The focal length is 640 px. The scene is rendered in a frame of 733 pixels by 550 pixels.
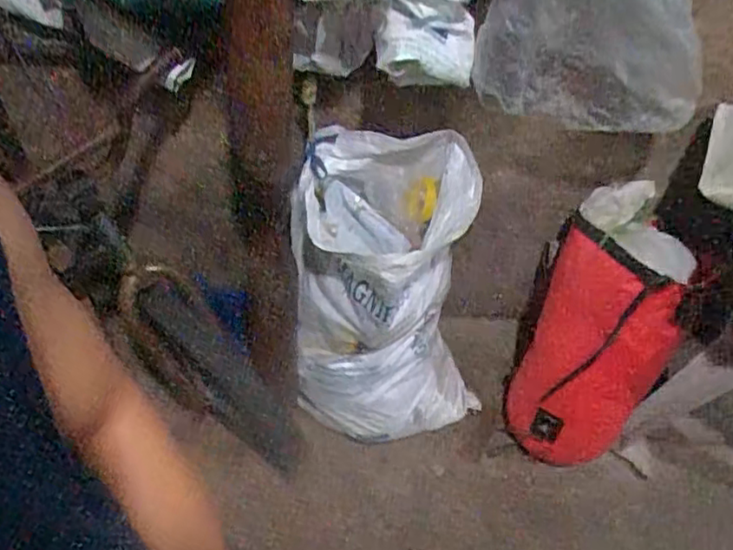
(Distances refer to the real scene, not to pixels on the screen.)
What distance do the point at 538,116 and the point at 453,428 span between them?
76.6cm

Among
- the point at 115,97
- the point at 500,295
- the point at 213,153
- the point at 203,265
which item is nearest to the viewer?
the point at 115,97

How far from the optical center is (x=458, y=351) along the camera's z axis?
1631mm

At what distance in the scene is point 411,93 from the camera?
0.95 meters

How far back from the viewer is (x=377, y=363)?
1.29 m

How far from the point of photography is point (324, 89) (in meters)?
1.03

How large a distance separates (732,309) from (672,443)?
0.46 m

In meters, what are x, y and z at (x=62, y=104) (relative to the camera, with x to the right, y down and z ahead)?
(-0.461, -0.259, 0.974)

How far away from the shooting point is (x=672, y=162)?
1041mm

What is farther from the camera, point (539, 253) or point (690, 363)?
point (539, 253)

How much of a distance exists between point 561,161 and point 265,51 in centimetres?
54.0

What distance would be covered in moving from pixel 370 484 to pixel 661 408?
642mm

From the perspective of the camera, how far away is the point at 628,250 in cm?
112.0

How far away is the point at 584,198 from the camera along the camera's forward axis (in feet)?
3.86

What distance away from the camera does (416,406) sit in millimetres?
1429

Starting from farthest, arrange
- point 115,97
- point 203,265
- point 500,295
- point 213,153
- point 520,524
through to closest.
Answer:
point 500,295
point 520,524
point 203,265
point 213,153
point 115,97

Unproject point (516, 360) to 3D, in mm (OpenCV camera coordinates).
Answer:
(367, 209, 1570)

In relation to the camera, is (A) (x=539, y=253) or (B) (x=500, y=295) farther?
(B) (x=500, y=295)

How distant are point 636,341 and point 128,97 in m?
0.97

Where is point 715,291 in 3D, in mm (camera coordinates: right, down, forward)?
(570, 26, 1047)

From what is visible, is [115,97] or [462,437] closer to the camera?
[115,97]

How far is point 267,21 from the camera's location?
88.8 cm

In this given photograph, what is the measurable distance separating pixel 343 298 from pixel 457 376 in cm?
47.2
